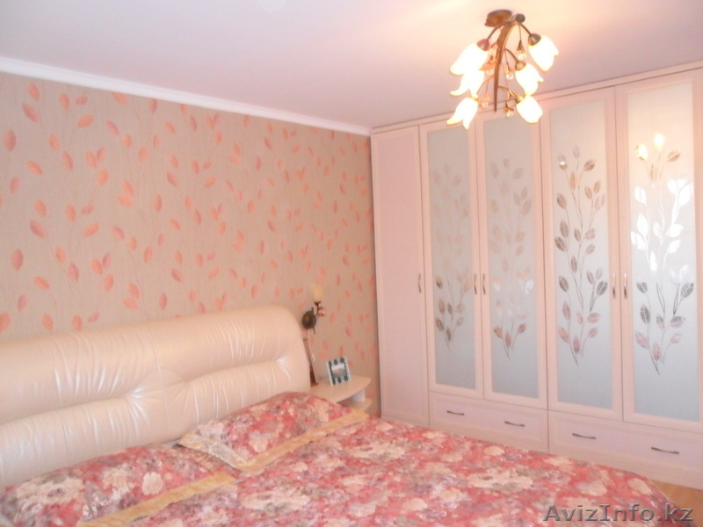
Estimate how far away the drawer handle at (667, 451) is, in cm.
337.2
